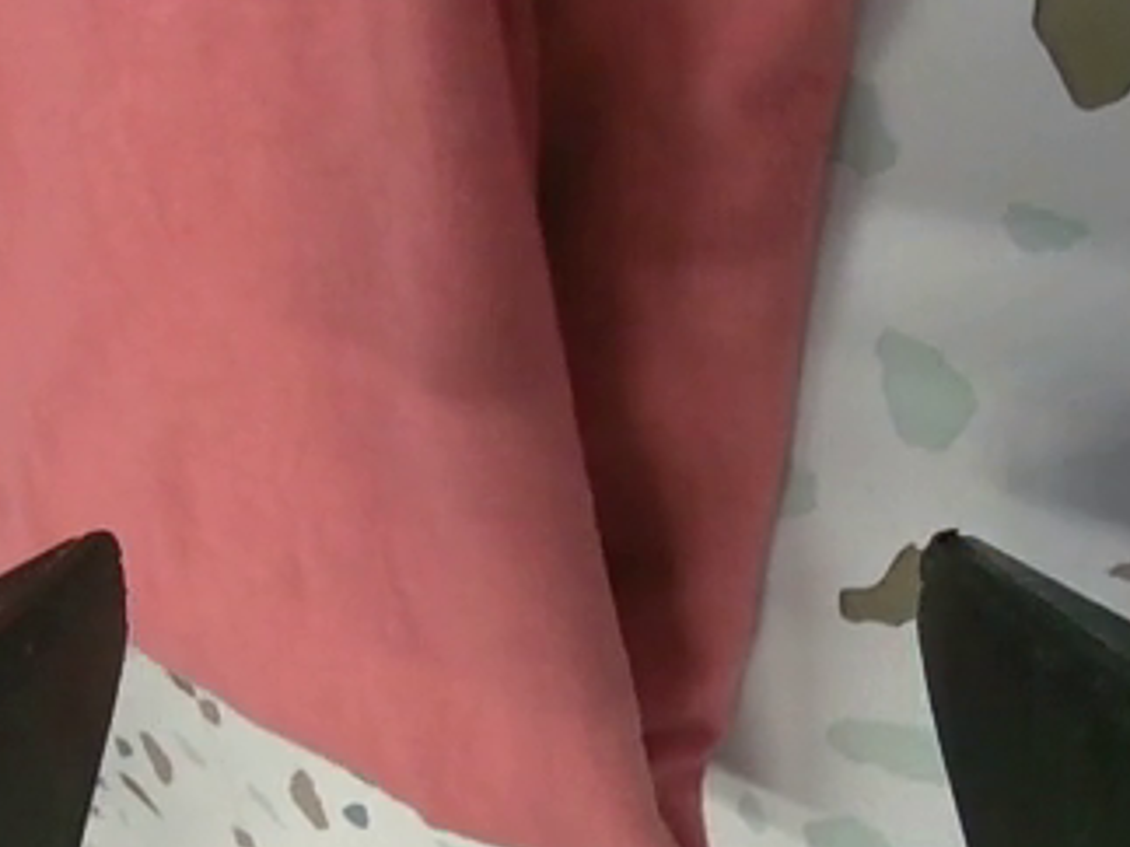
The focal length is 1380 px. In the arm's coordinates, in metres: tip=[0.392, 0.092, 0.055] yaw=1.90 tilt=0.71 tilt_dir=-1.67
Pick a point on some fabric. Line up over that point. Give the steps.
Fabric: at (299, 190)
Where the gripper would land: (672, 439)
Offset right in the picture: about -0.040 m
Offset up in the picture: about 0.029 m
Picture right, in the arm's axes = (cos(yaw), sin(yaw)) = (cos(1.90), sin(1.90)) = (-0.323, 0.946)
Picture up, in the arm's axes = (-sin(yaw), cos(yaw)) = (-0.946, -0.323)
Move = offset right * picture right + offset up * picture up = -0.040 * (-0.323, 0.946) + 0.029 * (-0.946, -0.323) = (-0.015, -0.047) m
New position = tip + move = (0.392, 0.092) + (-0.015, -0.047) = (0.377, 0.045) m
Length of the move = sqrt((-0.015)^2 + (-0.047)^2) = 0.049 m
Lined up before the move (within 0.02 m)? 0.049 >= 0.02, so no
